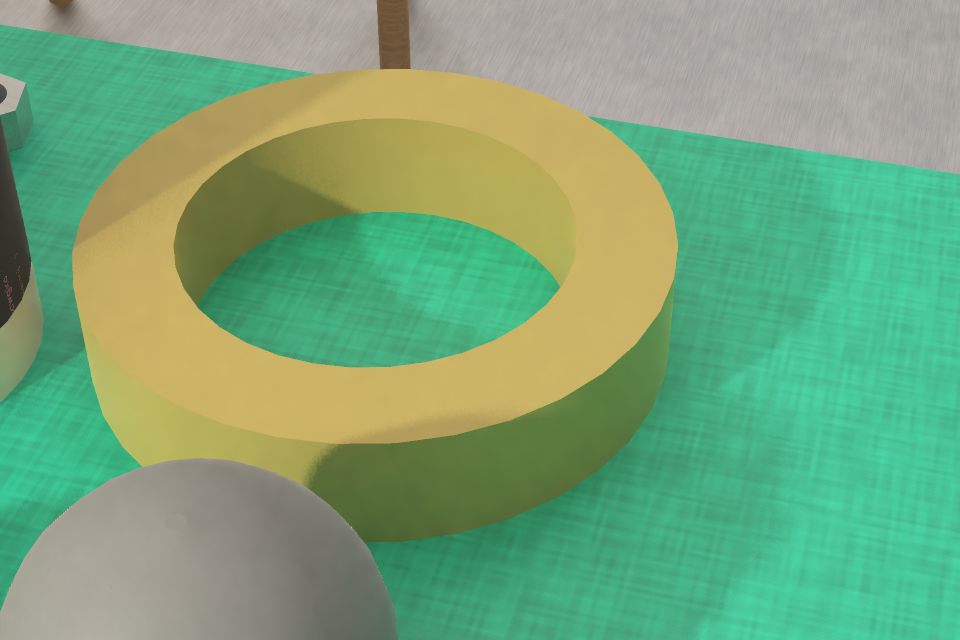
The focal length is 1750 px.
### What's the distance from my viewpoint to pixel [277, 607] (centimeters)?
22.6cm

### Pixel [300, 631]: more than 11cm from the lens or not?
yes

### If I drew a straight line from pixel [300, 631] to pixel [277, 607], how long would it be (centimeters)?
0.4cm

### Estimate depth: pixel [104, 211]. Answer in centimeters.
33.5cm

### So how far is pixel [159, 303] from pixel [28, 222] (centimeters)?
7.2cm

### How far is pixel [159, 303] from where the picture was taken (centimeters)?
31.5cm

